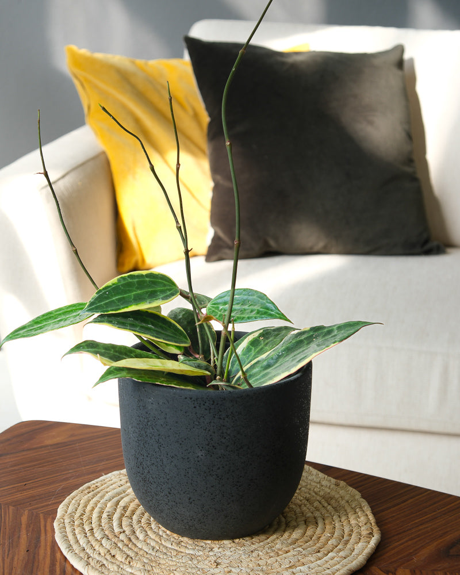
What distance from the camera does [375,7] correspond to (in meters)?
2.09

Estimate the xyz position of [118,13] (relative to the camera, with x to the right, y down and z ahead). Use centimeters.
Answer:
(-42, -102, 217)

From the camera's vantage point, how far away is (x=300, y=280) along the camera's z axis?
1105 millimetres

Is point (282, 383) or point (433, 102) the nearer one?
point (282, 383)

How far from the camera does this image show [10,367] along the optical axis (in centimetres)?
114

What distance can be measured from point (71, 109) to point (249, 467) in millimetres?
2105

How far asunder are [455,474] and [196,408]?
706 mm

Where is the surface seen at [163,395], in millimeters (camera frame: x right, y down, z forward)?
(-48, 77, 413)

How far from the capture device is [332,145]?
1292mm

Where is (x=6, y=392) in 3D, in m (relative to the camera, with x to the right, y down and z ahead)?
(-0.72, 0.34, 1.87)

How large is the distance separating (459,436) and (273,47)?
1.18m

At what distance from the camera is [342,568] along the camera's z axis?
43 cm

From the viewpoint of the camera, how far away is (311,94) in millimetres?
1323

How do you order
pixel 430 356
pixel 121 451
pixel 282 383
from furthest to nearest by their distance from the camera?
pixel 430 356, pixel 121 451, pixel 282 383

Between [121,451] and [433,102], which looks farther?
[433,102]

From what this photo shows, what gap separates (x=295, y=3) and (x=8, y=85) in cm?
112

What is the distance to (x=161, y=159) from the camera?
4.37 ft

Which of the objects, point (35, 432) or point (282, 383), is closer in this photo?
point (282, 383)

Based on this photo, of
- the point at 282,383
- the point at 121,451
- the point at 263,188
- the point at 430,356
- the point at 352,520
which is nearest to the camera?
the point at 282,383

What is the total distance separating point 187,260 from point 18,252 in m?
0.74

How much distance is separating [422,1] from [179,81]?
115 centimetres

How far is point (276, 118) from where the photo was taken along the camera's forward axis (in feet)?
4.24

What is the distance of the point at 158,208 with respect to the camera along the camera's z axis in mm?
1319
